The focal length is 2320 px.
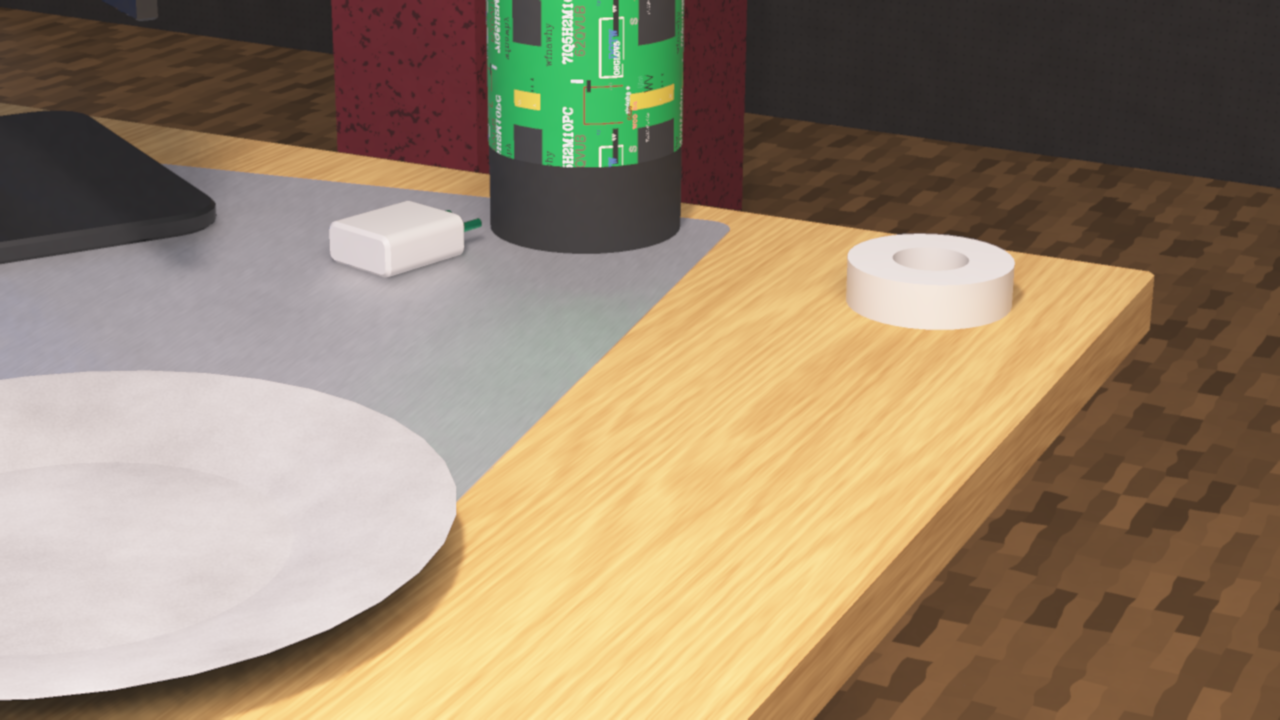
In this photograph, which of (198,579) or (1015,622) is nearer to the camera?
(198,579)

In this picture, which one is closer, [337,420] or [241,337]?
[337,420]

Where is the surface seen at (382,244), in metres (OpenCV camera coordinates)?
(-0.110, -0.049, 0.990)

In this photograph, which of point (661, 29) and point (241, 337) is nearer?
point (241, 337)

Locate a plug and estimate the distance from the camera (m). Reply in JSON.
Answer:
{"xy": [398, 238], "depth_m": 0.993}

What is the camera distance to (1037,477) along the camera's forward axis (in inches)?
98.31

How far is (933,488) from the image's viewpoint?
0.79 meters

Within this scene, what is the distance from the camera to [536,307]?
0.96 metres

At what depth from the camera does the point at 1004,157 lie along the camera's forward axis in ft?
12.17

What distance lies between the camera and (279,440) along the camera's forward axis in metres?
0.80

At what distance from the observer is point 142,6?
2.797ft

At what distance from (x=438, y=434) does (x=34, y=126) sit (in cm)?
45.6

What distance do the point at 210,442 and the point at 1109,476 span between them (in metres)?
1.82

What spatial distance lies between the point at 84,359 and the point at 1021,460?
36.2 centimetres

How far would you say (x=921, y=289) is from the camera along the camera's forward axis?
3.075 feet

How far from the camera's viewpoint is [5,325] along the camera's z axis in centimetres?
93.7

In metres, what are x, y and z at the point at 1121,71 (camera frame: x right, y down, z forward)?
(0.751, -0.450, 3.618)

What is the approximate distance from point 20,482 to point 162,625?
124 millimetres
